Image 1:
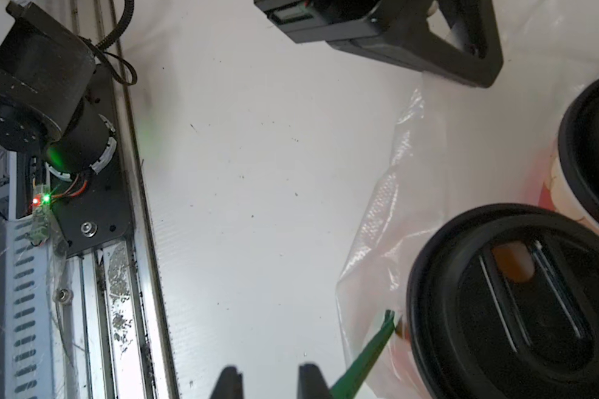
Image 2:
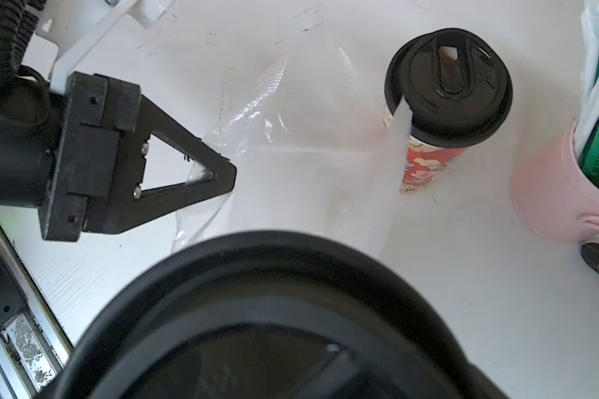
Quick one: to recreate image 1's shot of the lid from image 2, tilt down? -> no
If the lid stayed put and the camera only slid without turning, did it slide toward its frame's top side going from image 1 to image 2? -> no
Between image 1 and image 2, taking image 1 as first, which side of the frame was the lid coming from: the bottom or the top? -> the bottom
